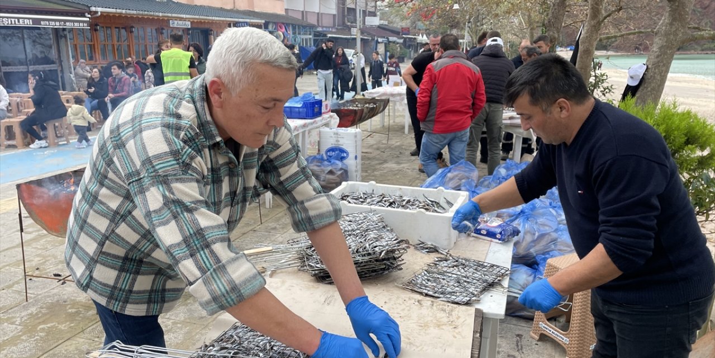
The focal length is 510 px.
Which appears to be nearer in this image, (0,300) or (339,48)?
(0,300)

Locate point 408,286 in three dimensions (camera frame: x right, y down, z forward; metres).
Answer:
(0.21, 0.44, 2.10)

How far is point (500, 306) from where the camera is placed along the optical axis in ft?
6.44

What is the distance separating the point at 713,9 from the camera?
3566cm

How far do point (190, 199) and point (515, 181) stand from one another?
1547 mm

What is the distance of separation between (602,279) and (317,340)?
1008 mm

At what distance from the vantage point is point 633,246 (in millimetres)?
1615

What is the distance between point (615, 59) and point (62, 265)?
56004mm

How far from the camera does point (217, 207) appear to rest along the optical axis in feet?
5.01

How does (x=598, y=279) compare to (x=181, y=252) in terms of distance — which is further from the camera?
(x=598, y=279)

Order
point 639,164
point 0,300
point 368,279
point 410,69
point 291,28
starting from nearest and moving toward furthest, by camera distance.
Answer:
point 639,164
point 368,279
point 0,300
point 410,69
point 291,28

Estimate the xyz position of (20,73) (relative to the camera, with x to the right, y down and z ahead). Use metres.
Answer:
(-7.52, -2.35, 11.43)

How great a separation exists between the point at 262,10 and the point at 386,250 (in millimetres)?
27046

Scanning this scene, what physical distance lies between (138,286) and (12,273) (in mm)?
3281

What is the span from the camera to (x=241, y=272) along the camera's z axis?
1259mm

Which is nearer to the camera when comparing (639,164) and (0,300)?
(639,164)

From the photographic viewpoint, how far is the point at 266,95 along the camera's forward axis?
132 centimetres

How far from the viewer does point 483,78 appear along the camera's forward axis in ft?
20.1

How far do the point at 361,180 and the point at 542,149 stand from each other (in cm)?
456

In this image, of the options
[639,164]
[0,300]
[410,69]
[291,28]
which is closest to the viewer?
[639,164]

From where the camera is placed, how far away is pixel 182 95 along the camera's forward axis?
4.64 ft

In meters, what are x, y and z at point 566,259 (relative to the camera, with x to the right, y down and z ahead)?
(1.25, 0.48, 3.06)

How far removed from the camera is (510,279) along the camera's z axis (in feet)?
11.0
